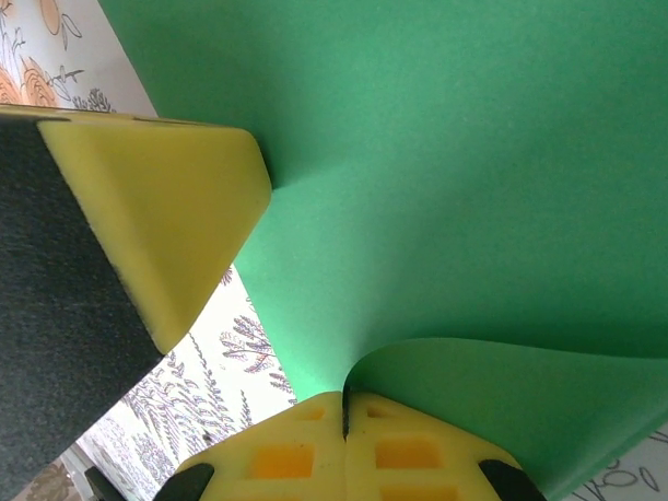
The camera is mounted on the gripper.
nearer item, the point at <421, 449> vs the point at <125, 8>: the point at <421, 449>
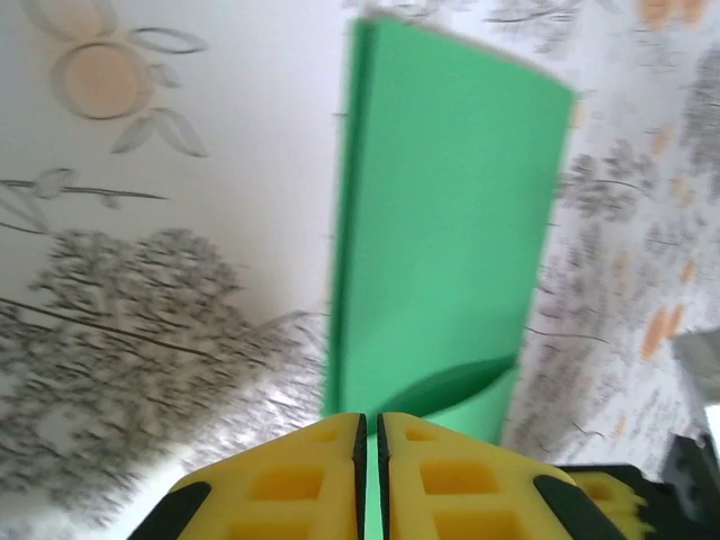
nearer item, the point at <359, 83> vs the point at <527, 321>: the point at <359, 83>
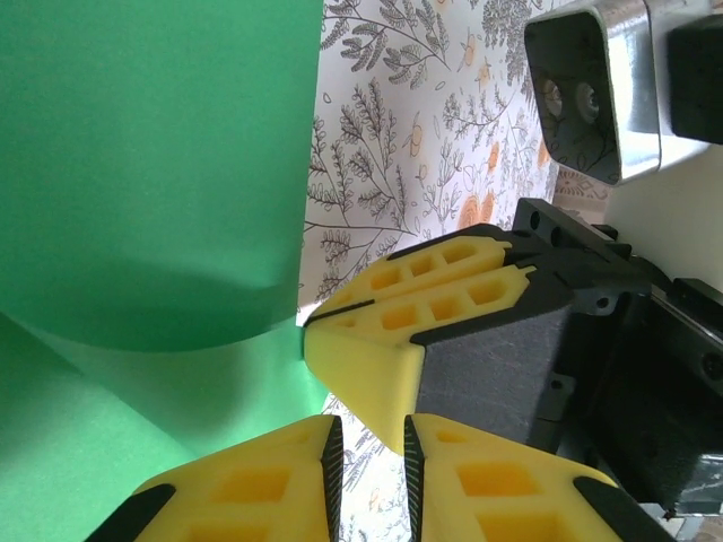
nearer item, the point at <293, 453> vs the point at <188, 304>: the point at <293, 453>
